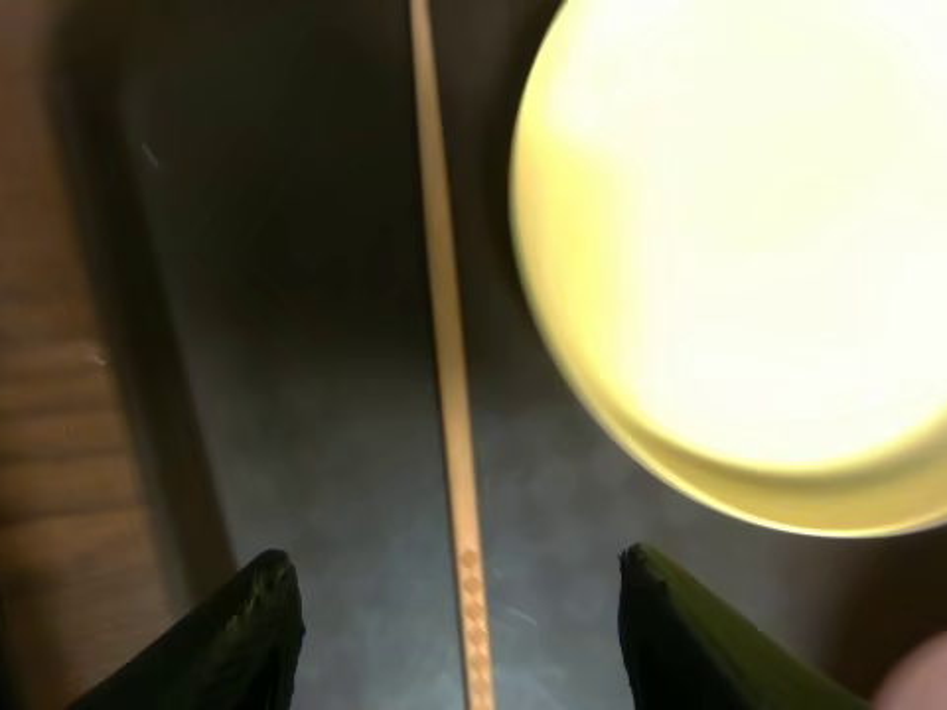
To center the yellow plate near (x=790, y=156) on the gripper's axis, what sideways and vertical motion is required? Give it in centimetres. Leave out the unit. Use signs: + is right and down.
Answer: 10.5, -4.1
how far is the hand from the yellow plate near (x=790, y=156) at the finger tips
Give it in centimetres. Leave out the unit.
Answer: 17.3
